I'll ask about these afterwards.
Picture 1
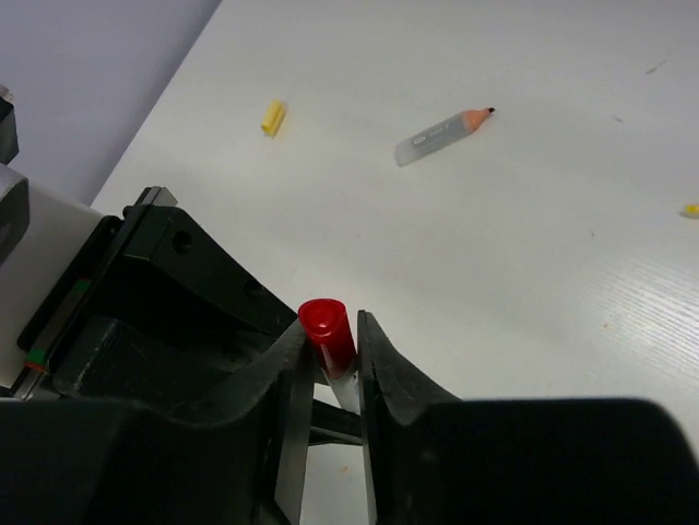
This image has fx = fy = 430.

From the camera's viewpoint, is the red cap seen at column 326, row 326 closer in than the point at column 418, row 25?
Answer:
Yes.
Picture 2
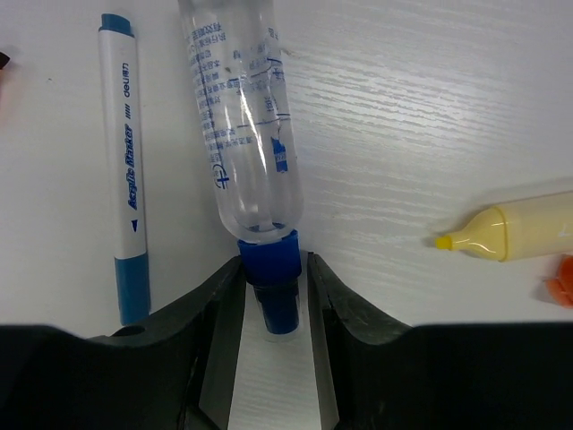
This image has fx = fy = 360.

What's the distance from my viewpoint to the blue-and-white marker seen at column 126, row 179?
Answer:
The range from the camera to the blue-and-white marker seen at column 126, row 179 is 14.0 cm.
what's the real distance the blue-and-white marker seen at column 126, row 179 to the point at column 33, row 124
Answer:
The actual distance between the blue-and-white marker seen at column 126, row 179 and the point at column 33, row 124 is close to 4.6 cm.
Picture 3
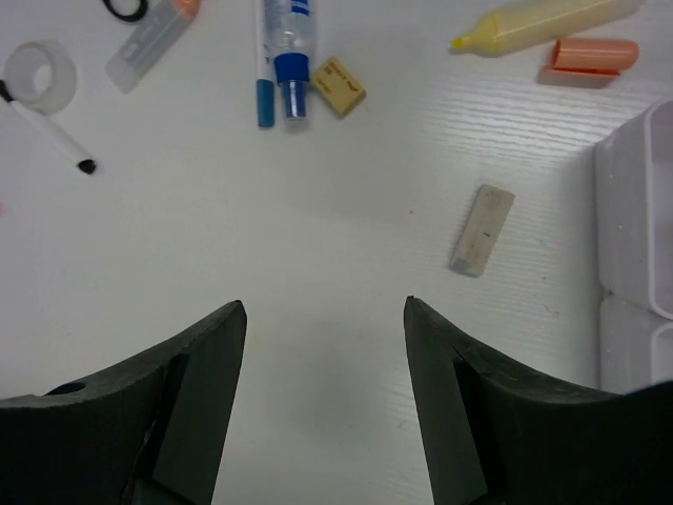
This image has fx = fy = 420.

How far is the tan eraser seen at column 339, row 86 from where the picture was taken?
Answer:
The tan eraser seen at column 339, row 86 is at a depth of 26.7 cm.
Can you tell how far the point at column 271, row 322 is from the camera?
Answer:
Relative to the camera, the point at column 271, row 322 sits at a depth of 30.2 cm.
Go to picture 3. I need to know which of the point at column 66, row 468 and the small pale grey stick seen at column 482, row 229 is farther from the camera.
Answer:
Comparing the point at column 66, row 468 with the small pale grey stick seen at column 482, row 229, the object at greater depth is the small pale grey stick seen at column 482, row 229.
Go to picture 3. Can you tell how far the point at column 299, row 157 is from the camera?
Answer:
The camera is separated from the point at column 299, row 157 by 28.9 cm.
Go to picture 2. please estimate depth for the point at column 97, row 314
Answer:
The estimated depth of the point at column 97, row 314 from the camera is 15.7 cm.
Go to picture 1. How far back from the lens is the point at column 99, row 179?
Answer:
The distance from the camera to the point at column 99, row 179 is 70.5 cm.
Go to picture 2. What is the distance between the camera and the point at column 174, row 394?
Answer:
Measured from the camera, the point at column 174, row 394 is 6.0 cm away.
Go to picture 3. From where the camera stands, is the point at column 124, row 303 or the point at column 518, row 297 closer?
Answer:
Between the point at column 124, row 303 and the point at column 518, row 297, the one closer to the camera is the point at column 518, row 297.
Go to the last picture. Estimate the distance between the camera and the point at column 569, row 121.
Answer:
From where the picture was taken, the point at column 569, row 121 is about 24.3 cm away.
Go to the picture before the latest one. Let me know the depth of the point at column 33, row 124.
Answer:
Seen from the camera, the point at column 33, row 124 lies at a depth of 14.2 cm.
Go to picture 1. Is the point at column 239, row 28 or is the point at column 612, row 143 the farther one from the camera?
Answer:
When the point at column 239, row 28 and the point at column 612, row 143 are compared by camera distance, the farther is the point at column 239, row 28.
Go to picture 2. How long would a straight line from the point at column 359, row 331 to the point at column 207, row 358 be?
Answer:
The point at column 359, row 331 and the point at column 207, row 358 sit about 3.5 cm from each other.
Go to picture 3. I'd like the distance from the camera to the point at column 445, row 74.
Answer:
The camera depth at the point at column 445, row 74 is 26.0 cm.
